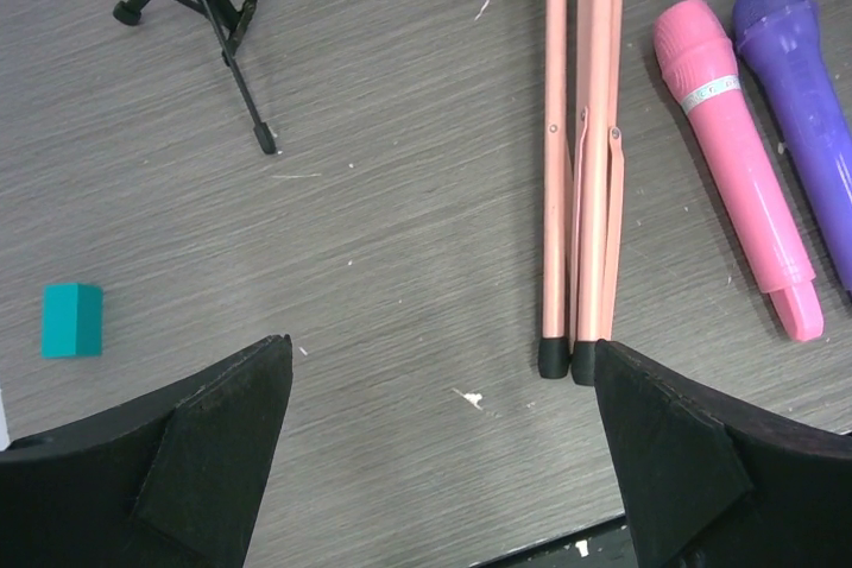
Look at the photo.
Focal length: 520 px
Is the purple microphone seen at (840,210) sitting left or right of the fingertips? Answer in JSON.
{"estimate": "right"}
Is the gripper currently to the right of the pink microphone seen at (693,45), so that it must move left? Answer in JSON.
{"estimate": false}
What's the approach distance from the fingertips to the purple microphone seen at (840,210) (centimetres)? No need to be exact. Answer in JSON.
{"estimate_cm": 16}
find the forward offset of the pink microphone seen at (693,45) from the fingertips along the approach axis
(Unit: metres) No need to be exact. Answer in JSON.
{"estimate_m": 0.25}
